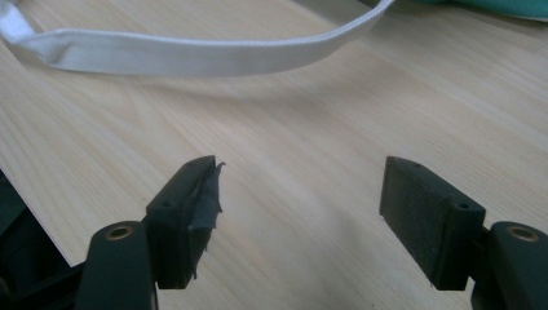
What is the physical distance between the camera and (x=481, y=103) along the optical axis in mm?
156

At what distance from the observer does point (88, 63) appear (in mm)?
163

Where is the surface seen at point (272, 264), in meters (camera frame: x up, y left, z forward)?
(-0.046, 0.001, 0.119)

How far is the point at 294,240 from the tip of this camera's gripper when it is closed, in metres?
0.033

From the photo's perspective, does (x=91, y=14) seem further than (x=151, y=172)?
Yes

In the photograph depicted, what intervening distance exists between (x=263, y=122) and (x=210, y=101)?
0.109 ft

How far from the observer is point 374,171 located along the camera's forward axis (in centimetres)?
13.7

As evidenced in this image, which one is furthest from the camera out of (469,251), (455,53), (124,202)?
(455,53)

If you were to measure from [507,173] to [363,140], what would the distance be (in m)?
0.071

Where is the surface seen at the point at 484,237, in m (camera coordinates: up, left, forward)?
(-0.020, -0.050, 0.067)

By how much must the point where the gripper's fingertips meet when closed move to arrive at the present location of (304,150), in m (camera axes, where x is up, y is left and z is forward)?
(0.009, -0.007, 0.030)

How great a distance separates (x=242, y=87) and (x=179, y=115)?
0.128ft

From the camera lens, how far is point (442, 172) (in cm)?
13.8

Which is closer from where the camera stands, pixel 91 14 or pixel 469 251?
pixel 469 251

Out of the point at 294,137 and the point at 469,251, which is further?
the point at 294,137

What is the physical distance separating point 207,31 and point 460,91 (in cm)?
15.9

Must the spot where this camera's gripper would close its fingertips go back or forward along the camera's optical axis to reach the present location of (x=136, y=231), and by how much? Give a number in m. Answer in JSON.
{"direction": "back", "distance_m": 0.049}

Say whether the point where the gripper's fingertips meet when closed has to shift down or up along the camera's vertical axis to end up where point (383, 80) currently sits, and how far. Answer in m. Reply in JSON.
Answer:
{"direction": "up", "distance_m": 0.050}

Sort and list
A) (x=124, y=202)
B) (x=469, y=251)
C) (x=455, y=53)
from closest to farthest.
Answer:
(x=469, y=251)
(x=124, y=202)
(x=455, y=53)

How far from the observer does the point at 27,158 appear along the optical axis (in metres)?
0.142

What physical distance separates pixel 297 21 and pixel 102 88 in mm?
129

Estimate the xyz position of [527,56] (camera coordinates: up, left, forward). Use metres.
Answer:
(0.061, -0.157, 0.172)

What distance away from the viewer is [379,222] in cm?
12.7

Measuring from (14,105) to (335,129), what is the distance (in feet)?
0.586

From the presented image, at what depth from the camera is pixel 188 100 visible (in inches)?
6.21

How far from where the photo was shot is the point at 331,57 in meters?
0.172

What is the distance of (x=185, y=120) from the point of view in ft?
0.497
